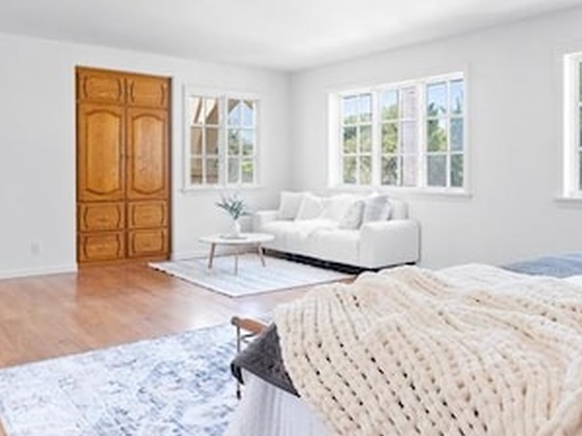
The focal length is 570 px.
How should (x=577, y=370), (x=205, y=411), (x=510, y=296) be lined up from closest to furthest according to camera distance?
(x=577, y=370) < (x=510, y=296) < (x=205, y=411)

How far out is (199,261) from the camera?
693cm

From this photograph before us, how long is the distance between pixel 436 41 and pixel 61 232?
4.52 m

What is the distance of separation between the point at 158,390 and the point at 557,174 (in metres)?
3.57

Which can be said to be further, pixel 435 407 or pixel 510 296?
pixel 510 296

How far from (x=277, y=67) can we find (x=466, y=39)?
2.94 meters

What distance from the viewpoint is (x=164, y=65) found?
7.07 metres

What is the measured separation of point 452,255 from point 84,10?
13.6 ft

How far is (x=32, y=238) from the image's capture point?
6.35 m

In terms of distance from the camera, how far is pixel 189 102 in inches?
288

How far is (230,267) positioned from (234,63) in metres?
2.71

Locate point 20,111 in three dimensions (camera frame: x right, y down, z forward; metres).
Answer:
(-2.76, -1.12, 6.18)

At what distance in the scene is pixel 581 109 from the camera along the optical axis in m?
4.58

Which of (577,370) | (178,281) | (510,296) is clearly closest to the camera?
(577,370)

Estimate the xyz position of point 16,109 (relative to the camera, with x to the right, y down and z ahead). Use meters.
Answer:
(-2.79, -1.13, 6.16)

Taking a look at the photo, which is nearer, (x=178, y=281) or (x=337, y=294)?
(x=337, y=294)

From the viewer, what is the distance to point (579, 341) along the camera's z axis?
120 centimetres

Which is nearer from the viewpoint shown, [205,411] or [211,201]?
[205,411]

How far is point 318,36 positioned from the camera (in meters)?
5.73

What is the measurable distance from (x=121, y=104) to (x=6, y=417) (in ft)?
15.6

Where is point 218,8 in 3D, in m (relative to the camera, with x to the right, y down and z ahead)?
(-0.60, -1.80, 4.85)

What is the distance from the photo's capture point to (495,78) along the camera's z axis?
5.16 m

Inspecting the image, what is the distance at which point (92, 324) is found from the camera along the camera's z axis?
14.2 ft
